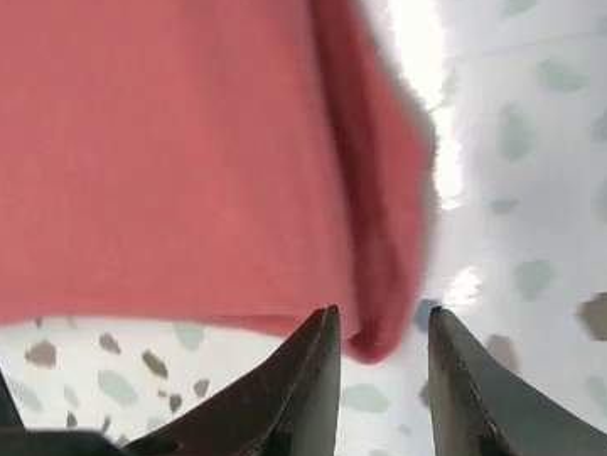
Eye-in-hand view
[INFO] farther from viewpoint point (x=594, y=375) vs point (x=41, y=244): Point (x=41, y=244)
[INFO] distance from camera to point (x=467, y=421): 8.3 cm
[INFO] measured distance point (x=2, y=423) to point (x=467, y=421): 32.1 cm
[INFO] relative depth point (x=2, y=423) wrt point (x=235, y=86): 14.5 cm
[INFO] lens-to-point (x=547, y=347) distance: 21.0 cm
